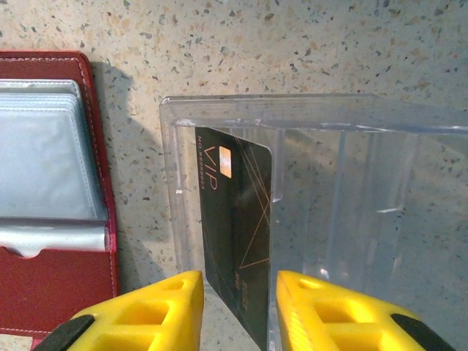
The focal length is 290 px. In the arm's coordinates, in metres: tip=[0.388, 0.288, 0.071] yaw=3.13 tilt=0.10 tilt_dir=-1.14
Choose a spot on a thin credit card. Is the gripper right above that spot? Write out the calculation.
Thin credit card: at (235, 164)
Spot straight below the gripper: (240, 255)
Gap right in the picture ≈ -0.002 m
Gap up in the picture ≈ 0.034 m
Picture right, in the arm's axes = (cos(yaw), sin(yaw)) = (cos(3.13), sin(3.13)) = (-1.000, 0.012)
Picture up, in the arm's axes = (-sin(yaw), cos(yaw)) = (-0.012, -1.000)
Move = gap right * picture right + gap up * picture up = -0.002 * (-1.000, 0.012) + 0.034 * (-0.012, -1.000) = (0.002, -0.034) m
Goal = tip + move = (0.388, 0.288) + (0.002, -0.034) = (0.390, 0.254) m
Length of the move = sqrt(0.002^2 + (-0.034)^2) = 0.034 m
Lined up (within 0.02 m)? 0.034 >= 0.02, so no
